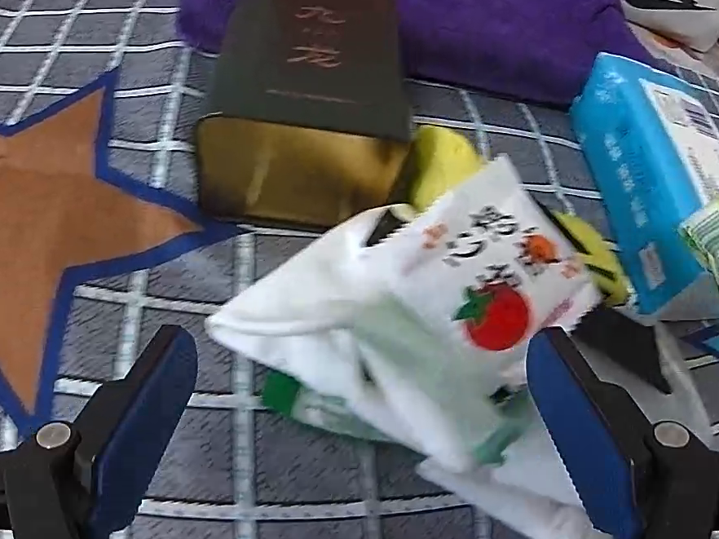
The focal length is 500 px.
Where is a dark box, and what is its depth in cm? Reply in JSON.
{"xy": [304, 131], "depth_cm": 17.1}
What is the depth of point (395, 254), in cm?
15.3
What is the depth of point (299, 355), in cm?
15.4
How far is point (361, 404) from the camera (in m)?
0.150
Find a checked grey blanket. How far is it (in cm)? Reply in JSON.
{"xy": [258, 529], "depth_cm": 13.7}
